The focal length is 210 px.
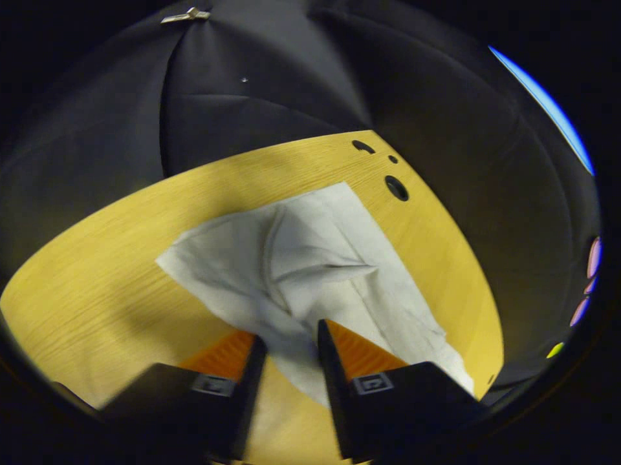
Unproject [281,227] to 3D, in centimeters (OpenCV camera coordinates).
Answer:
(-2.5, -0.5, 17.2)

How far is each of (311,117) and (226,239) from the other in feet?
1.36

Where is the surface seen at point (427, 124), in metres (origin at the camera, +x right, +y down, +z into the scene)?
(0.242, -0.244, 0.312)

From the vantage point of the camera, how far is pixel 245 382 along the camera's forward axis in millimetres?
60

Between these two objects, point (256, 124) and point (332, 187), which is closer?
point (332, 187)

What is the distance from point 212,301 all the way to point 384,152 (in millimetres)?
429

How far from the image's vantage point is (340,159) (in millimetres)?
288

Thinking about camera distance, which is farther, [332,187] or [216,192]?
[332,187]

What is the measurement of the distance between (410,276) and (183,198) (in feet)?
0.85

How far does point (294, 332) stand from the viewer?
0.414ft

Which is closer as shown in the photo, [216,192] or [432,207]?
[216,192]

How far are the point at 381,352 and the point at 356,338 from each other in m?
0.02

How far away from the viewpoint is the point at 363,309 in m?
0.17

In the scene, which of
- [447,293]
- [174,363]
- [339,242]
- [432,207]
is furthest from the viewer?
[432,207]

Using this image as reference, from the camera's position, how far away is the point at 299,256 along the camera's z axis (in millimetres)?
164

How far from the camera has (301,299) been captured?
143mm

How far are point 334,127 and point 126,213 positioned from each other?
1.526 feet

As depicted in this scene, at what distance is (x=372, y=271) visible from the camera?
194mm

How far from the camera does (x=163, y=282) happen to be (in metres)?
0.11

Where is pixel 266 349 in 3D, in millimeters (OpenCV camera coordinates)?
(-25, 83, 108)

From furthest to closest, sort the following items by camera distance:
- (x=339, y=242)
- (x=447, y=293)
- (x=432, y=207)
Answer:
(x=432, y=207), (x=447, y=293), (x=339, y=242)

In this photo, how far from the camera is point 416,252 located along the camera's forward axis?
269 millimetres

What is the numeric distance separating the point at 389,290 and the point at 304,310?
0.335ft
